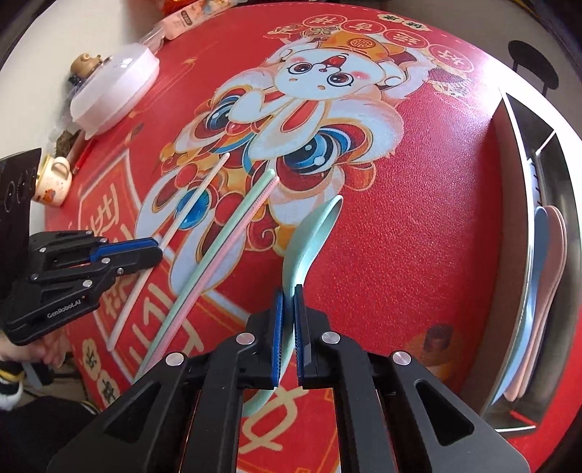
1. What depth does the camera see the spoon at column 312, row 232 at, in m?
0.121 meters
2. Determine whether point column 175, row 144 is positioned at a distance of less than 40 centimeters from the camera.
yes
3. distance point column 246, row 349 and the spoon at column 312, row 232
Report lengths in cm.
7.0 centimeters
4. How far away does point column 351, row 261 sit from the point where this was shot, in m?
0.136 meters
